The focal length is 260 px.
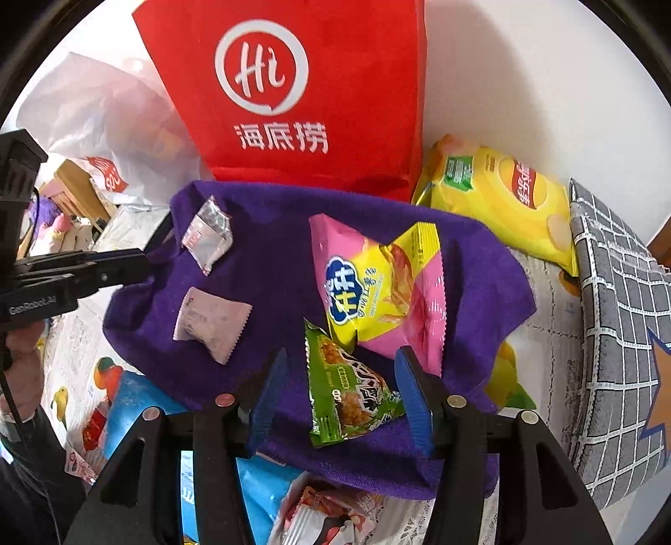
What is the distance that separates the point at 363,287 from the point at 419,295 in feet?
0.15

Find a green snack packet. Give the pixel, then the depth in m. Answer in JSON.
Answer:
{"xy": [348, 394], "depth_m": 0.125}

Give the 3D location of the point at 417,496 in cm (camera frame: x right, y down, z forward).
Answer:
(4.4, 12.1, 10.6)

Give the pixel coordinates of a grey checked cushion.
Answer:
(621, 315)

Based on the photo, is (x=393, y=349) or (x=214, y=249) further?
(x=214, y=249)

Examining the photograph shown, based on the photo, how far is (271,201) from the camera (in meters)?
0.24

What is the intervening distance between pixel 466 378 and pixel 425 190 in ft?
0.51

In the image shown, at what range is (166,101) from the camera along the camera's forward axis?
20.0cm

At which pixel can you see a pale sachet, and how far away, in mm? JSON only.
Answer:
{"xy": [212, 323], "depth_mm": 188}

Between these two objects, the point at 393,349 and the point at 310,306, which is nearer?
the point at 393,349

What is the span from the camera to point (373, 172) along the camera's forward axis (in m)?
0.19

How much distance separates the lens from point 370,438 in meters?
0.15

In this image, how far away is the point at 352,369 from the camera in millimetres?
136

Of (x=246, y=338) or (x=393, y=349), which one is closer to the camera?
(x=393, y=349)

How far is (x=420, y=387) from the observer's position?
0.08 m

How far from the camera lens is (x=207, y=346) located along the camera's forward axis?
0.597 feet

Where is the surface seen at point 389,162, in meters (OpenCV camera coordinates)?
(0.036, -0.091, 0.175)

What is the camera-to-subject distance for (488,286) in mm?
168

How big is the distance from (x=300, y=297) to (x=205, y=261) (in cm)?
11.0

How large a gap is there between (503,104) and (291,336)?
312 mm
